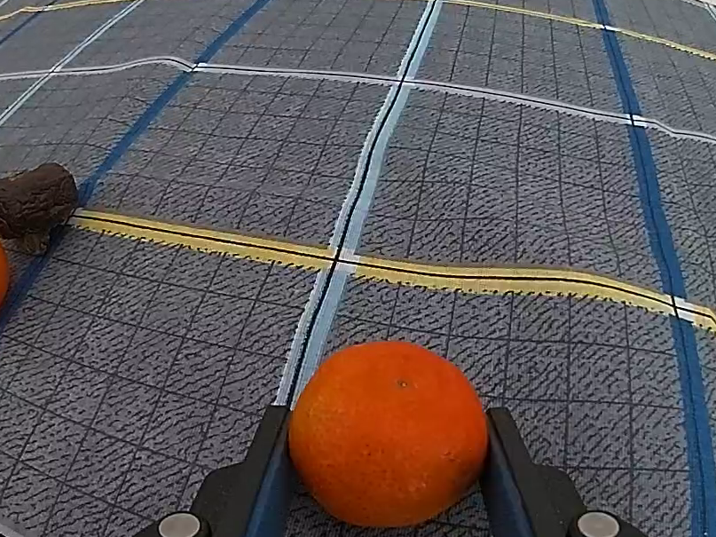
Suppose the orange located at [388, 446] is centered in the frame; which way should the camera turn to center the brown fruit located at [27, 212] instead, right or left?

left

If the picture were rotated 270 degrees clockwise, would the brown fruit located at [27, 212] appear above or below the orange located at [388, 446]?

below

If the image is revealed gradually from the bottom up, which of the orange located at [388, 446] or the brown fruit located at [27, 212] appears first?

the orange

